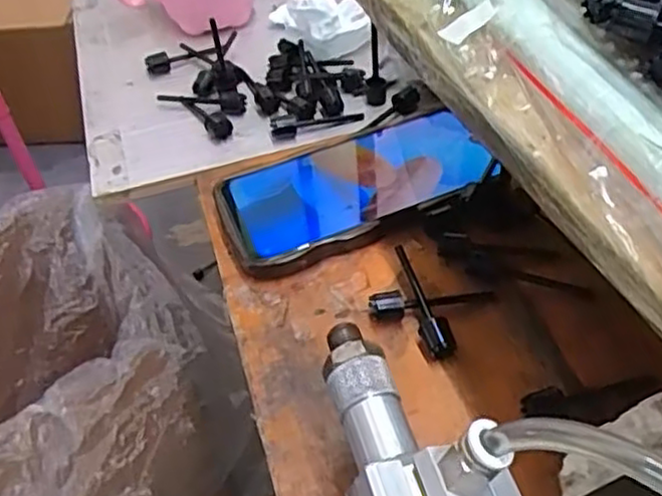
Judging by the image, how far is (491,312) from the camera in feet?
1.160

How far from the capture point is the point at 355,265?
1.259 ft

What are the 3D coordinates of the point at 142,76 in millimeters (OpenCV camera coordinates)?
(-141, -129, 522)

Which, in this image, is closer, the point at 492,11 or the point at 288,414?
the point at 492,11

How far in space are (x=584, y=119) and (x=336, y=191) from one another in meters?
0.195

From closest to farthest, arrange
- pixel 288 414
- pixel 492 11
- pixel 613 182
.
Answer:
pixel 613 182 < pixel 492 11 < pixel 288 414

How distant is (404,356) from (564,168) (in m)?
0.149

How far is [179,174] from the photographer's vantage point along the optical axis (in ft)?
1.488

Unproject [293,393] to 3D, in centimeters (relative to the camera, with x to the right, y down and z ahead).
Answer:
(-1.7, 6.8, 33.8)

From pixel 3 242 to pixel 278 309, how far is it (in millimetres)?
552

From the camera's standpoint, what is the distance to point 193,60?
1.735 feet

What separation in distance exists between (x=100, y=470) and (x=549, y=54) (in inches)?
20.21

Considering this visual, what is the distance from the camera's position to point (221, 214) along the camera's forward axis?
0.408 meters

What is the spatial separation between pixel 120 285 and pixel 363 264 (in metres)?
0.455

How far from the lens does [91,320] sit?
0.812 m

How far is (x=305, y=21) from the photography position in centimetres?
49.8

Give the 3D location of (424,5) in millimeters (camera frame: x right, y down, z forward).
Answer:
(41, -108, 303)

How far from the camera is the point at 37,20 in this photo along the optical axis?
1394 mm

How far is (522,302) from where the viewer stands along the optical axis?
0.353 m

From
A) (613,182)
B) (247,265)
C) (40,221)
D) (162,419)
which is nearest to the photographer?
(613,182)

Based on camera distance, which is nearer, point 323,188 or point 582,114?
point 582,114

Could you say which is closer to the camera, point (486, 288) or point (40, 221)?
point (486, 288)

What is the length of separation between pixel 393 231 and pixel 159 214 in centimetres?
107.8
